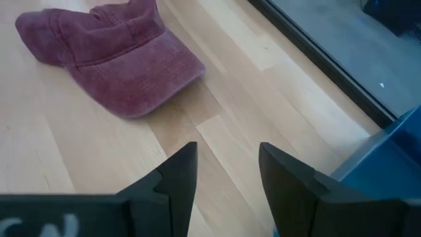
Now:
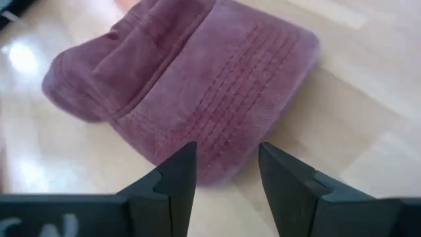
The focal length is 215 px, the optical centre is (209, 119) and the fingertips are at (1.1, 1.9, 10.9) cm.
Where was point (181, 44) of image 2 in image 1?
[144, 42]
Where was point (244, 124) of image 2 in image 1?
[164, 87]
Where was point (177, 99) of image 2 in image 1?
[134, 67]
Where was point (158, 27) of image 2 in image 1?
[135, 29]
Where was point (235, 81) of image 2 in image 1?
[166, 69]
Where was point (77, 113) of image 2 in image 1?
[38, 51]
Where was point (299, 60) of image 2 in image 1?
[195, 71]
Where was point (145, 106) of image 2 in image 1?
[110, 64]
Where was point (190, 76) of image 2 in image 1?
[144, 59]
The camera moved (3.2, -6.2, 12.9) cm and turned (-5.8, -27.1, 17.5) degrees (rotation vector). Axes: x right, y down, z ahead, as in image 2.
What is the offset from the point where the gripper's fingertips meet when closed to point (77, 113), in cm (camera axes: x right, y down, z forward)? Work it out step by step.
In image 1: (38, 51)
Lens distortion: small
Without the rotation = (38, 51) rotated by (5.8, 27.1, -17.5) degrees = (151, 75)
Parallax in x = 151 - 77 = 74 px
Pixels from centre = 151 - 209 = -58 px
Depth = (focal length * move right - pixels from centre * move ahead) / parallax = (215 * 3.2 - (-58) * 12.9) / 74 = (688 - (-748.2)) / 74 = 1436.2 / 74 = 19.4 cm
Right of the camera = (x - centre x) * depth / focal length = (77 - 209) * 19.4 / 215 = -11.9 cm
Down from the camera = (y - centre y) * depth / focal length = (113 - 119) * 19.4 / 215 = -0.5 cm
Offset = (right, down, depth) - fingertips = (-11.9, -0.5, 19.4) - (1.1, 1.9, 10.9) = (-13.0, -2.4, 8.5) cm
Is that point where the fingertips would close? no
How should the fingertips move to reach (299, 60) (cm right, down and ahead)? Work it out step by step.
In image 1: (195, 71)
Lens distortion: small, but the parallax is too slight for a reliable depth
Depth: about 12.0 cm
Right of the camera = (x - centre x) * depth / focal length = (299 - 209) * 12.0 / 215 = 5.0 cm
Down from the camera = (y - centre y) * depth / focal length = (60 - 119) * 12.0 / 215 = -3.3 cm
Offset = (right, down, depth) - fingertips = (5.0, -3.3, 12.0) - (1.1, 1.9, 10.9) = (3.9, -5.2, 1.1) cm
Is that point where the fingertips would close? no
